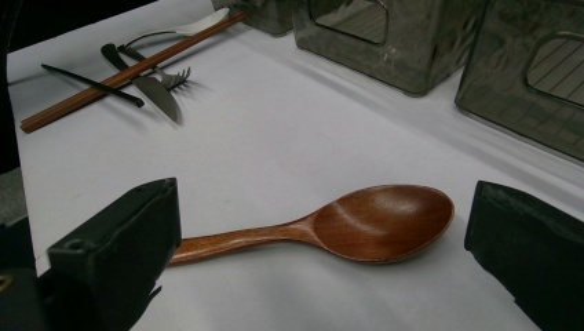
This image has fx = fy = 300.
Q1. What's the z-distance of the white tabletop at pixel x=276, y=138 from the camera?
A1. ~8.5 inches

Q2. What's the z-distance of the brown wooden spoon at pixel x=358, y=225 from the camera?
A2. ~5.7 inches

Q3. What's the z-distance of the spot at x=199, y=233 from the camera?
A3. ~6.8 inches

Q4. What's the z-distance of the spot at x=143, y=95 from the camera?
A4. ~11.2 inches

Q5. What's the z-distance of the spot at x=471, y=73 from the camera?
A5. ~7.2 inches

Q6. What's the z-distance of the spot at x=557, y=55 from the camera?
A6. ~8.8 inches

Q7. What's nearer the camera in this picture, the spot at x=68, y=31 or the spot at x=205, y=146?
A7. the spot at x=205, y=146

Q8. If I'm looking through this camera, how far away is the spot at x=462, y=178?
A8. ~6.6 inches

